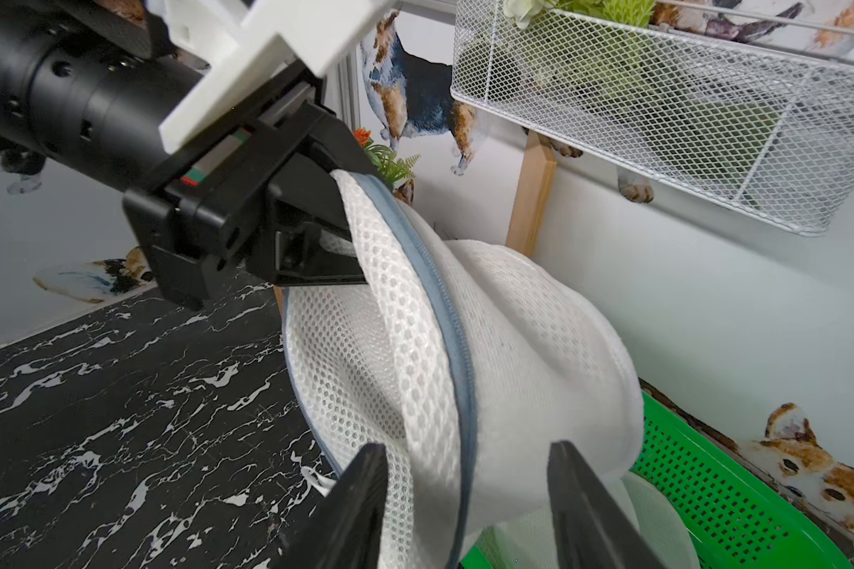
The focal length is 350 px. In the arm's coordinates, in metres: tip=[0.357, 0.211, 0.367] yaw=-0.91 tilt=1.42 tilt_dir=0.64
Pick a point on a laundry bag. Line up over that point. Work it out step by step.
Laundry bag: at (460, 361)
Spot straight below the gripper: (467, 474)
Offset right in the image ≈ -0.005 m
Offset up in the image ≈ 0.020 m
Image right, in the arm's axes = (cos(yaw), sin(yaw)) = (cos(-0.91), sin(-0.91)) = (0.614, -0.790)
Image up, in the arm's axes = (-sin(yaw), cos(yaw)) = (0.790, 0.614)
Move = offset right × image right + offset up × image up = -0.005 × (0.614, -0.790) + 0.020 × (0.790, 0.614) = (0.013, 0.016) m
New position = tip + move = (0.357, 0.211) + (0.013, 0.016) = (0.370, 0.227) m
Length of the move = √(0.013² + 0.016²) = 0.021 m
Lined up already (within 0.02 m)? 0.021 ≥ 0.02, so no
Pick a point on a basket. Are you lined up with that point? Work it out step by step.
Basket: at (763, 127)
Spot straight below the gripper: (467, 474)
Offset right in the image ≈ 0.226 m
Offset up in the image ≈ 0.235 m
Image right, in the arm's axes = (cos(yaw), sin(yaw)) = (cos(-0.91), sin(-0.91)) = (0.614, -0.790)
Image up, in the arm's axes = (-sin(yaw), cos(yaw)) = (0.790, 0.614)
Move = offset right × image right + offset up × image up = 0.226 × (0.614, -0.790) + 0.235 × (0.790, 0.614) = (0.324, -0.034) m
New position = tip + move = (0.357, 0.211) + (0.324, -0.034) = (0.681, 0.177) m
Length of the move = √(0.324² + (-0.034)²) = 0.326 m
Lined up (within 0.02 m)? 0.326 ≥ 0.02, so no
